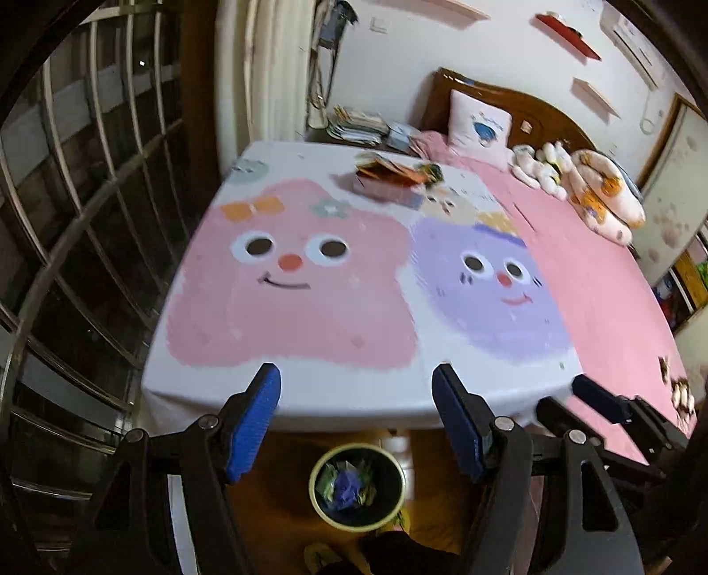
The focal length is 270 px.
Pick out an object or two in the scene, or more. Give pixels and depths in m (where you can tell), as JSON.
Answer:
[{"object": "bin", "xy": [357, 487], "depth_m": 0.654}, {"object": "pink bed", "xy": [593, 283]}, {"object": "counter", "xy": [310, 288], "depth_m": 0.356}]

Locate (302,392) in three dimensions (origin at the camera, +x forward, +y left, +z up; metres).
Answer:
(0.274, 0.054, -0.099)

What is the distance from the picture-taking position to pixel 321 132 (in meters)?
1.23

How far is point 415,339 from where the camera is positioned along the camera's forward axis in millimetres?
336

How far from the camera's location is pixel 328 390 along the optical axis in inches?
11.01

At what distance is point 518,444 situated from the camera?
0.06 m

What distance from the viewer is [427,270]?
1.358 ft

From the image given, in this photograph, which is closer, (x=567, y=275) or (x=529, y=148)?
(x=567, y=275)

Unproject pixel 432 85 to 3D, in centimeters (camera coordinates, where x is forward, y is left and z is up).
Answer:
(111.3, -43.8, 117.5)

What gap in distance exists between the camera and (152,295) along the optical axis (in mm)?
596

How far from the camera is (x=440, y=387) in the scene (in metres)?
0.11

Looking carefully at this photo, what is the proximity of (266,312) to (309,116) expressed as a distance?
39.82 inches

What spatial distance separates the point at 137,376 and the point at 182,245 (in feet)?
1.48

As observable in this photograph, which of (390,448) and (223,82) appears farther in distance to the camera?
(390,448)

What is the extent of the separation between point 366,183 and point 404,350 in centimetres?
32.8

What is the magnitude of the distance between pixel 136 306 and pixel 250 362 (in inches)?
18.90

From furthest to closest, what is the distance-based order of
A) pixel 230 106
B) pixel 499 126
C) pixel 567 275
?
pixel 499 126
pixel 567 275
pixel 230 106

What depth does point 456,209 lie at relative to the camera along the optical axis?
0.55m
